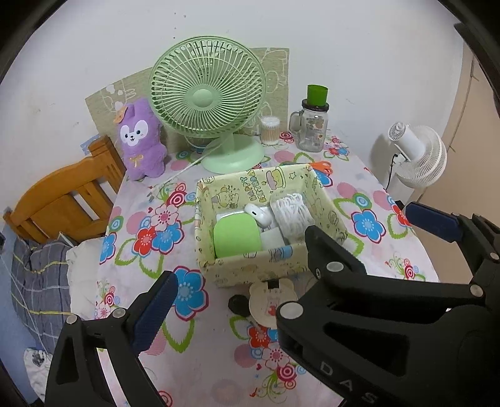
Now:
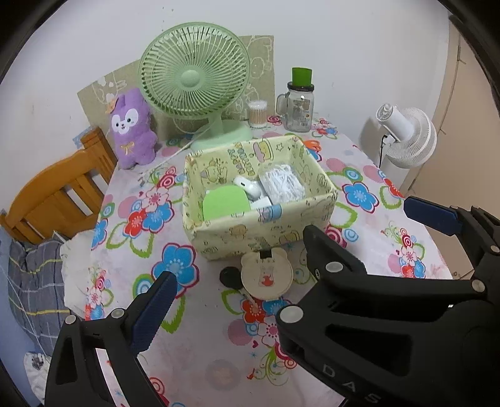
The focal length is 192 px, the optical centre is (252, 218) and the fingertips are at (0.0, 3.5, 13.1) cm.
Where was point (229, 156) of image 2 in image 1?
[241, 183]
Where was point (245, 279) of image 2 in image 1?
[252, 307]
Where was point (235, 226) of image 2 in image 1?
[247, 265]
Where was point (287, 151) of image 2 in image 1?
[299, 180]
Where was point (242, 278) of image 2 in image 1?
[249, 307]
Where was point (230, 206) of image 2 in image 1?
[241, 238]
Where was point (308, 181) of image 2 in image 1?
[319, 214]
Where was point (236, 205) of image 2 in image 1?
[247, 238]
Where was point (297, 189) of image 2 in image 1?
[307, 221]
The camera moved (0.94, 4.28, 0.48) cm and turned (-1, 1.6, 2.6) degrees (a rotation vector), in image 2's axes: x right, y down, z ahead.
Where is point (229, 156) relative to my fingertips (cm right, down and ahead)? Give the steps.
Same point in image 1: (241, 183)
Lens distortion: too large to triangulate
Estimated depth ~ 31.6 cm
Right of the camera ~ -3.9 cm
Down from the camera ~ -10.7 cm
From the fingertips = (right, down, depth) - fingertips = (-3.9, -10.7, 31.6) - (0.0, 3.5, 13.1) = (-3.9, -14.2, 18.5) cm
Between the fingers? no
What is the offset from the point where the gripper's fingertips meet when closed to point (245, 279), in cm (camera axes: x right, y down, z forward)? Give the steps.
Same point in image 1: (252, 307)
Lens distortion: too large to triangulate
Estimated depth ~ 26.3 cm
Right of the camera ~ -1.0 cm
Down from the camera ~ 8.5 cm
From the fingertips = (right, down, depth) - fingertips = (-1.0, 8.5, 26.3) - (0.0, 3.5, 13.1) = (-1.0, 5.0, 13.2) cm
Between the fingers? no
